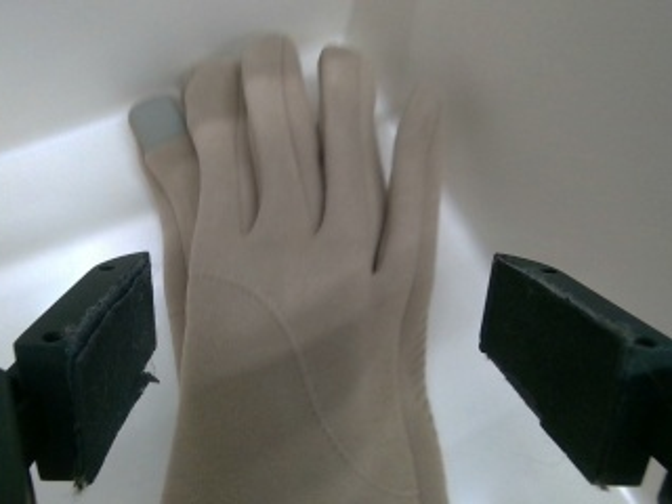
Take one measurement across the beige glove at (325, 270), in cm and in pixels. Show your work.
Physical span: about 10.6 cm
Endpoints: (167, 273), (432, 268)
Apparent span = sqrt((432 - 167)^2 + (273 - 268)^2) = 265 px
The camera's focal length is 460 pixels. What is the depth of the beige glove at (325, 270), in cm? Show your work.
Depth = focal length * physical span / apparent span = 460 * 10.6 / 265 = 18.4 cm
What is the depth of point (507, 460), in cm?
16.9
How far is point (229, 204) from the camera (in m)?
0.182
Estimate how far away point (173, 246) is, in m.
0.183
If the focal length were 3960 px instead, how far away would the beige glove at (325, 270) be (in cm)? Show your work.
Depth = focal length * physical span / apparent span = 3960 * 10.6 / 265 = 158.4 cm
